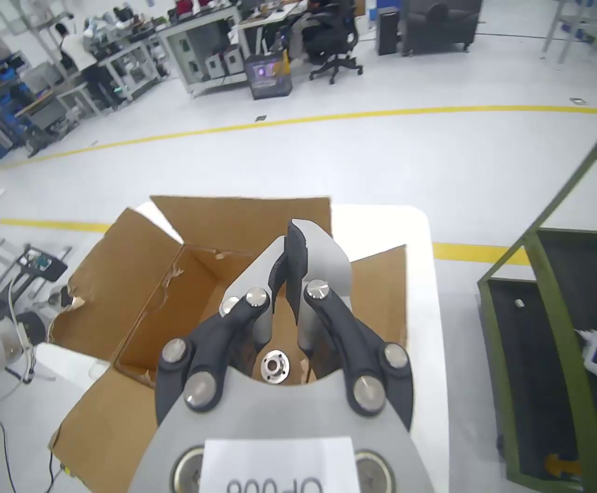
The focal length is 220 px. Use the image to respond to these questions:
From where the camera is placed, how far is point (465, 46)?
2.596 meters

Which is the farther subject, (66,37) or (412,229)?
(66,37)

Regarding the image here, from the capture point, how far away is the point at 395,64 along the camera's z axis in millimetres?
2697

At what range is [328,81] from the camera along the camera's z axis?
2728mm

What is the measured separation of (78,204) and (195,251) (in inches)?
104.53

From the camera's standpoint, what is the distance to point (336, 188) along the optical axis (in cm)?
156.5

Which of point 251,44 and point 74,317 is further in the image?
point 251,44

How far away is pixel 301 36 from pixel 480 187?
2.686 metres

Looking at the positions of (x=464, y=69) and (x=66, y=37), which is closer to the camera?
(x=464, y=69)

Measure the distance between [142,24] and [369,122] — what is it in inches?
213.48

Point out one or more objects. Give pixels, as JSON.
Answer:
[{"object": "green-framed bin", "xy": [536, 299]}]

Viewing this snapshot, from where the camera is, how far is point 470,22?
7.428 ft

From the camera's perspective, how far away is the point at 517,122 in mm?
1623

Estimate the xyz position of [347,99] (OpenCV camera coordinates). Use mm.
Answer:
(624, -1482, 2350)

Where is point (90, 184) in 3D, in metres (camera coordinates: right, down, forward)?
(-2.213, -0.589, 2.410)

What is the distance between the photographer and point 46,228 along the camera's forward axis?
207.9 cm

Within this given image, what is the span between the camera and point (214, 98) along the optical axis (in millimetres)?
3128

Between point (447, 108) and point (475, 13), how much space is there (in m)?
1.577
